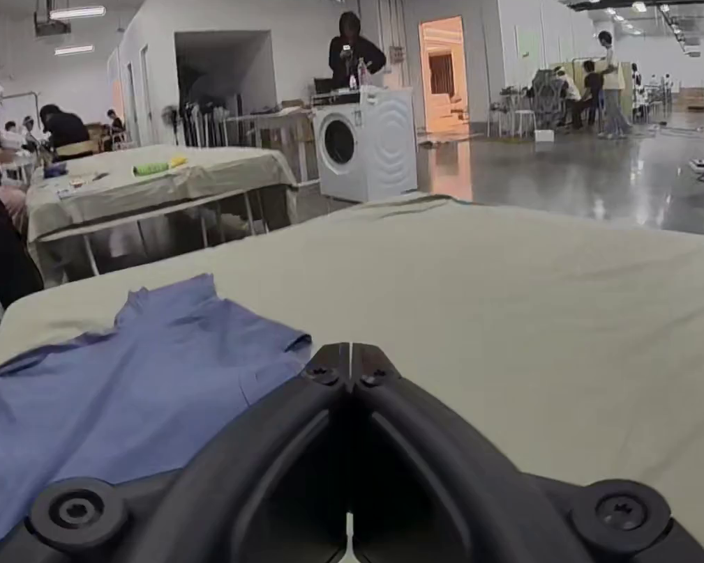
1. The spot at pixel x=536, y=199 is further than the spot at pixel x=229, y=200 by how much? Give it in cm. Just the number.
112
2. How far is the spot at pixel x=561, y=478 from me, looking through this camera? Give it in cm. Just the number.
29
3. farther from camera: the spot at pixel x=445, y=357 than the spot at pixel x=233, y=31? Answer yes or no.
no
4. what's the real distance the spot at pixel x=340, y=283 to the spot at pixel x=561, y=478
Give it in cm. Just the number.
48
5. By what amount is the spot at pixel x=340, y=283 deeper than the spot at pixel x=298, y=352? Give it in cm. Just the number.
19
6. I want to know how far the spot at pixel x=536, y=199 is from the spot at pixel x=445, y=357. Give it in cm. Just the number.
281
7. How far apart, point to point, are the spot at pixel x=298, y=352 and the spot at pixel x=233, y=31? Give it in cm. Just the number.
749
